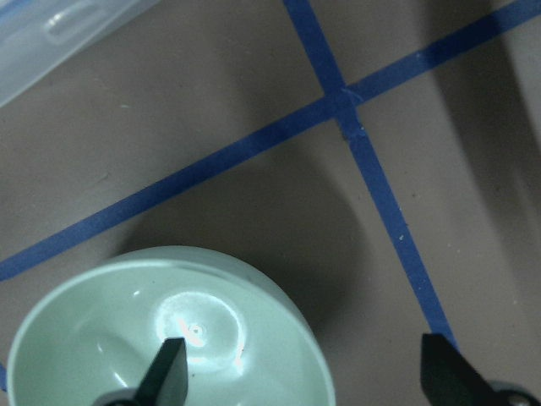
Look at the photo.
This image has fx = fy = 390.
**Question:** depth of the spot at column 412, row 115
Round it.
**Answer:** Approximately 18 cm.

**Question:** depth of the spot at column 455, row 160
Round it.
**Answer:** Approximately 19 cm.

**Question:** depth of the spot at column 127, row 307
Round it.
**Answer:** Approximately 20 cm.

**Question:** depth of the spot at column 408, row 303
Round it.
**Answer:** Approximately 21 cm.

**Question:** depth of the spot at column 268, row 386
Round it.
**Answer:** Approximately 20 cm.

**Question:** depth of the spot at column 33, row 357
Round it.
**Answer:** Approximately 17 cm.

